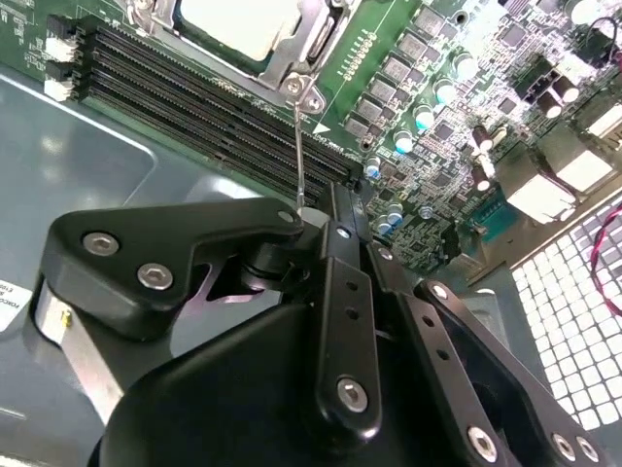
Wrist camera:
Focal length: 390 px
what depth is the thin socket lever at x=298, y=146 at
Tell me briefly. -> Roughly 18.8 cm.
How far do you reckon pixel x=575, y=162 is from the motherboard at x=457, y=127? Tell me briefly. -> Straight line: 5.1 cm.
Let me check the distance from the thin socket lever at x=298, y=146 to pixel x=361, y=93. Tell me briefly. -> Approximately 3.8 cm.
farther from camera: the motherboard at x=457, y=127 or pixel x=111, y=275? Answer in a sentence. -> The motherboard at x=457, y=127 is deeper.
